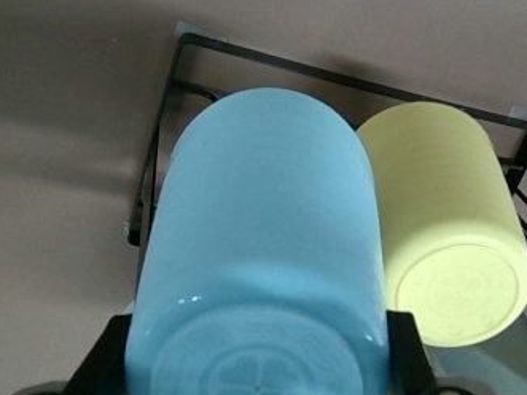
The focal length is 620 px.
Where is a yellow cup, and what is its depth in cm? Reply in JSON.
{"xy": [449, 220], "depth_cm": 21.6}
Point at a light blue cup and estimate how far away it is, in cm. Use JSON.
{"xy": [261, 316], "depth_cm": 12.3}
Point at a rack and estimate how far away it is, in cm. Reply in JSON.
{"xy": [338, 77], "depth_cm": 35.6}
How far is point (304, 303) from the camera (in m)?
0.124
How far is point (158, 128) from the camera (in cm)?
34.3
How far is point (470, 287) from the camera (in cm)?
22.1
